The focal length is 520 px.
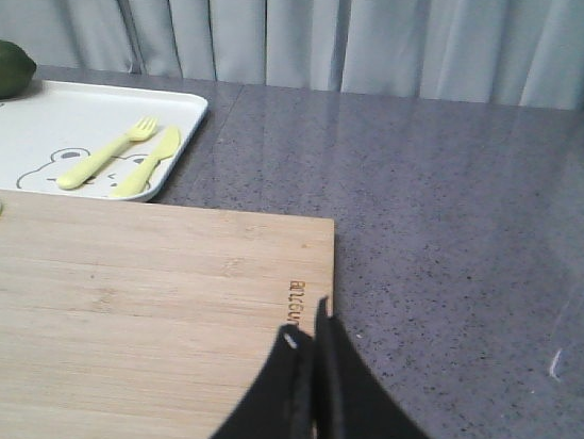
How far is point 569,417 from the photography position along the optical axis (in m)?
0.293

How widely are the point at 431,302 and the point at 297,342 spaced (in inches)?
11.33

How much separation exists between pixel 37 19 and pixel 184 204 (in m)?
0.457

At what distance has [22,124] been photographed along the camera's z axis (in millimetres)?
579

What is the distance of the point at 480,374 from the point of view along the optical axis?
31.6 cm

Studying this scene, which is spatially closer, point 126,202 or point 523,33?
point 126,202

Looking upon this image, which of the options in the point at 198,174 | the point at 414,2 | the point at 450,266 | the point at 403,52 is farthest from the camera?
the point at 403,52

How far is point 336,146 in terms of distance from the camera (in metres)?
0.589

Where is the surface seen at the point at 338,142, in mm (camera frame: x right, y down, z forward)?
(54, -89, 601)

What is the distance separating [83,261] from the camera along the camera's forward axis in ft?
1.186

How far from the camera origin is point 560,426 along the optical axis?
0.287 metres

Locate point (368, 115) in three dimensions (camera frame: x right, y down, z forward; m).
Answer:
(0.099, -0.134, 0.677)

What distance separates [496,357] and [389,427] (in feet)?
0.936

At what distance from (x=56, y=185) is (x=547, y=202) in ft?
1.492

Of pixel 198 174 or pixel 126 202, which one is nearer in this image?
pixel 126 202

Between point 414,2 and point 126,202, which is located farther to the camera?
point 414,2

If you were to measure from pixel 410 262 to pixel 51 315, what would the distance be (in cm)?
25.4

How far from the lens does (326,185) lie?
50.9cm

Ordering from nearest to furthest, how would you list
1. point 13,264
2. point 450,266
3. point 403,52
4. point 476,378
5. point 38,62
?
point 476,378, point 13,264, point 450,266, point 403,52, point 38,62

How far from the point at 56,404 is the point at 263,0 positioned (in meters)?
0.578

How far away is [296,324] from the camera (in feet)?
1.049

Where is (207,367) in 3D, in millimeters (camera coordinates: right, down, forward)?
(-46, 81, 289)

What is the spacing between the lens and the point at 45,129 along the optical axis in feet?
1.867
